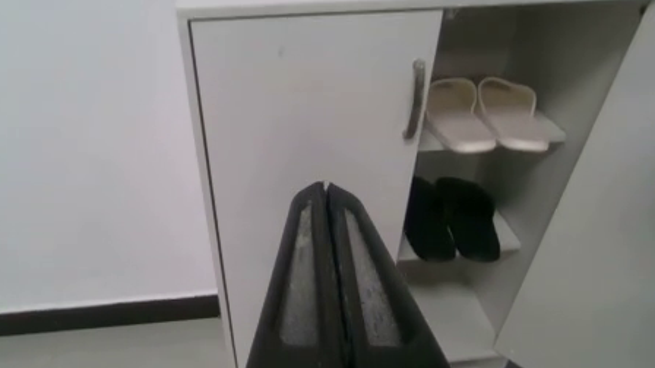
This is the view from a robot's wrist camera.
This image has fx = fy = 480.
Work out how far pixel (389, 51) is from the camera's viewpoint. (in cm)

49.0

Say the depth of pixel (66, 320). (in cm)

99.3

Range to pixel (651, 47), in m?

0.554

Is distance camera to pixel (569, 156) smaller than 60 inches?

yes

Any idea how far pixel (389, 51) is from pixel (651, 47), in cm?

29.1

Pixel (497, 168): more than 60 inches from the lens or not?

no

